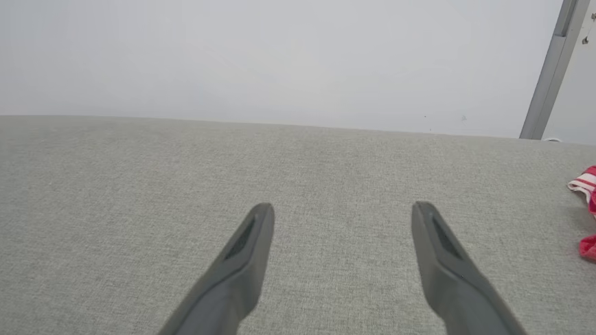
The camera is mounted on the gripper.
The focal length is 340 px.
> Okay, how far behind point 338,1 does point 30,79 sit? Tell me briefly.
Approximately 13.9cm.
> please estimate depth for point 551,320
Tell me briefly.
Roughly 18.7cm.
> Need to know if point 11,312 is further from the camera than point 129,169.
No
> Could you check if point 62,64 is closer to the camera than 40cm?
No
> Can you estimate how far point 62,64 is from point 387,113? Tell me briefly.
About 56.5cm apart.
